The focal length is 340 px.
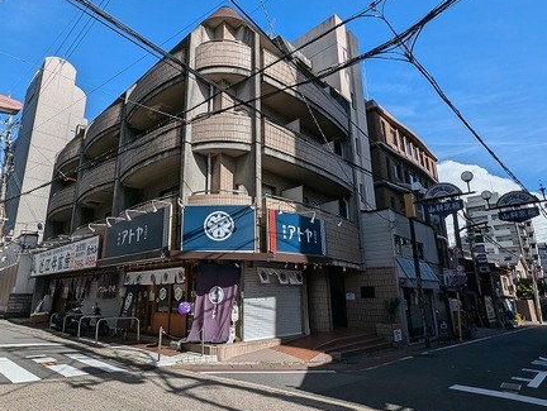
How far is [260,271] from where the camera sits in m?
14.3

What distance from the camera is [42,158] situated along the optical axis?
3196cm

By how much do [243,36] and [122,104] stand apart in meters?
8.82

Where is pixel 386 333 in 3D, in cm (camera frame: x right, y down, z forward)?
(538, 616, 1694)

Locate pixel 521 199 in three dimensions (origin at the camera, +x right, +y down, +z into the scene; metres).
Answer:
(10.66, -0.30, 15.79)

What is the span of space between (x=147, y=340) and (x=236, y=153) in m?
9.22

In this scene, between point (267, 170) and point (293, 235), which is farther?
point (267, 170)

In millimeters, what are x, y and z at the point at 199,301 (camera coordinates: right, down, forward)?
(-2877, 3643, 12660)

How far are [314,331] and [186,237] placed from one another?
27.2 feet

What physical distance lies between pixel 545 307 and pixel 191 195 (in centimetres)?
6194

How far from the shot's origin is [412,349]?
16.1 meters

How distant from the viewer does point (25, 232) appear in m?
29.1

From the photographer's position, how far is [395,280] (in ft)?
59.6

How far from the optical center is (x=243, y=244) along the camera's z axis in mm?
13123

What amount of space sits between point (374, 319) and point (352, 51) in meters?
19.0

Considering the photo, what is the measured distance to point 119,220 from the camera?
16.2m

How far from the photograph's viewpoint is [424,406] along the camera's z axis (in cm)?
727

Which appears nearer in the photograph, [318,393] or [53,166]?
[318,393]

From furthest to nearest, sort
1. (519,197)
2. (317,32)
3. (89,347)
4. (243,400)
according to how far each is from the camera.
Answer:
(317,32) → (519,197) → (89,347) → (243,400)

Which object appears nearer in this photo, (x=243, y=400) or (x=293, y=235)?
(x=243, y=400)

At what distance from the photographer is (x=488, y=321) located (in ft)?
106

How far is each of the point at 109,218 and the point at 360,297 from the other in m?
14.0

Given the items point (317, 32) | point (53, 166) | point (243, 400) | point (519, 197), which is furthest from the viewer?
point (53, 166)
